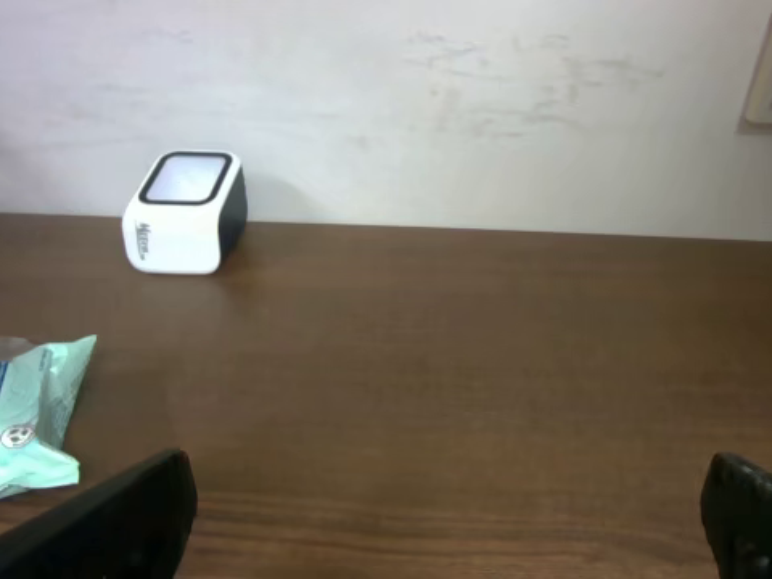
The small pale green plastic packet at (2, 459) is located 29.2cm from the end effector's fingertips.
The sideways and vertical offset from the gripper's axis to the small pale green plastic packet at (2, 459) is 23.0cm to the left and 12.1cm down.
